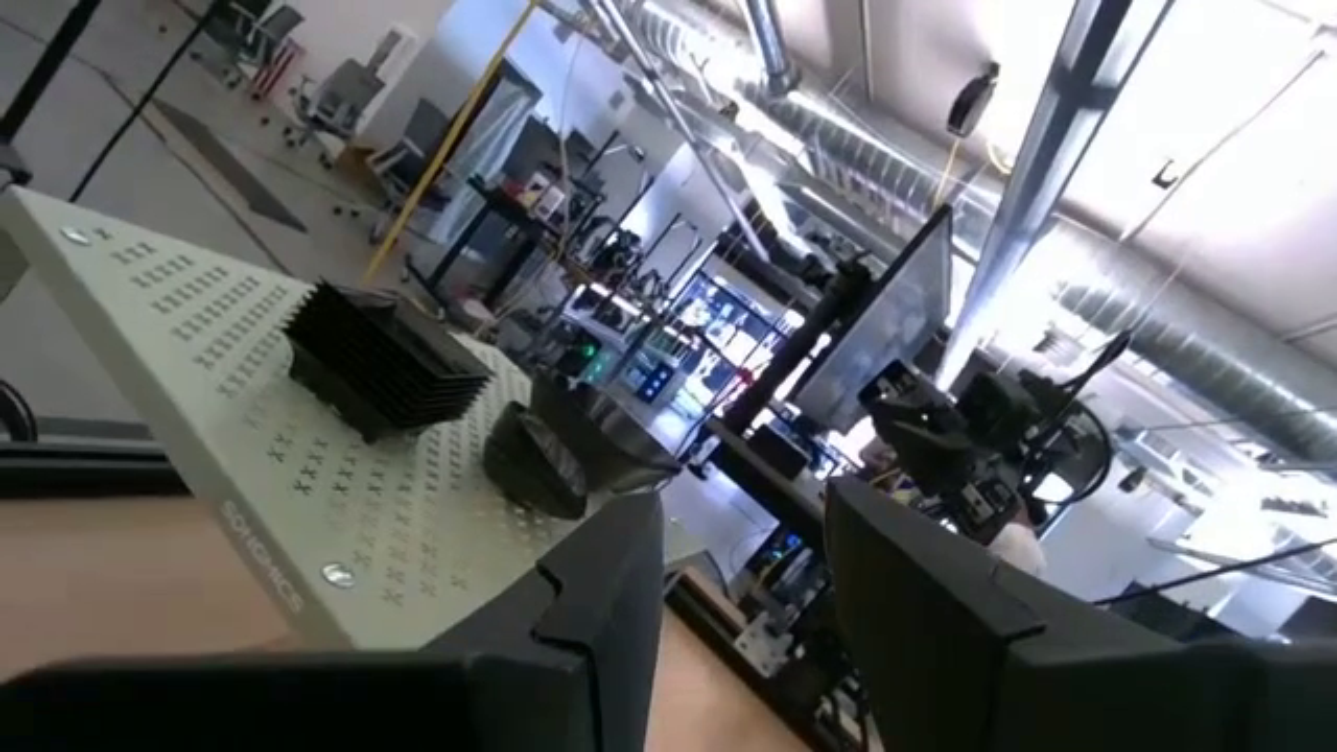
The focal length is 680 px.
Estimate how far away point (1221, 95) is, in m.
2.40
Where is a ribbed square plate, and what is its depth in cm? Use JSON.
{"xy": [387, 356], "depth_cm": 25.2}
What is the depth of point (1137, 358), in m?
3.52
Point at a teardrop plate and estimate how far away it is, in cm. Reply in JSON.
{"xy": [548, 448], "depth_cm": 33.4}
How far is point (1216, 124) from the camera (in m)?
2.51
